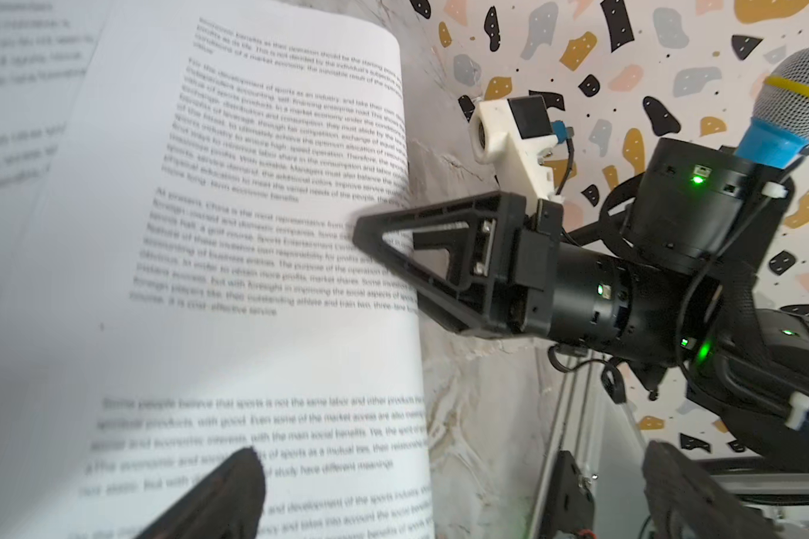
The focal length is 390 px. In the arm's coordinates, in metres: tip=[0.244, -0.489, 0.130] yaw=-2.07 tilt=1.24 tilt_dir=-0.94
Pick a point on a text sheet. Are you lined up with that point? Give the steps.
Text sheet: pixel (263, 183)
Spot straight below the gripper: (220, 492)
Error right in the image ~ -0.023 m (as if seen from straight overhead; perspective puts the point's pixel right of the landing spot)
Error up in the image ~ 0.124 m
Image right, in the arm's axes = (cos(yaw), sin(yaw)) = (cos(-2.07), sin(-2.07)) = (-0.479, -0.878)
Image up, in the arm's axes = (-sin(yaw), cos(yaw)) = (0.878, -0.479)
Move = error right * image right + error up * image up = -0.023 * (-0.479, -0.878) + 0.124 * (0.878, -0.479) = (0.120, -0.039) m
New position = tip + move = (0.244, -0.489) + (0.120, -0.039) = (0.364, -0.528) m
Distance to move = sqrt(0.120**2 + (-0.039)**2) = 0.126 m
Lined up (within 0.02 m)? 0.126 >= 0.02, so no
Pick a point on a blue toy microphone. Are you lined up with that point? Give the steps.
Blue toy microphone: pixel (800, 109)
Spot straight below the gripper: (220, 492)
Error right in the image ~ 0.192 m
Error up in the image ~ 0.196 m
Image right, in the arm's axes = (cos(yaw), sin(yaw)) = (cos(-2.07), sin(-2.07)) = (-0.479, -0.878)
Image up, in the arm's axes = (-sin(yaw), cos(yaw)) = (0.878, -0.479)
Move = error right * image right + error up * image up = 0.192 * (-0.479, -0.878) + 0.196 * (0.878, -0.479) = (0.080, -0.262) m
New position = tip + move = (0.244, -0.489) + (0.080, -0.262) = (0.324, -0.751) m
Distance to move = sqrt(0.080**2 + (-0.262)**2) = 0.274 m
Lined up (within 0.02 m)? 0.274 >= 0.02, so no
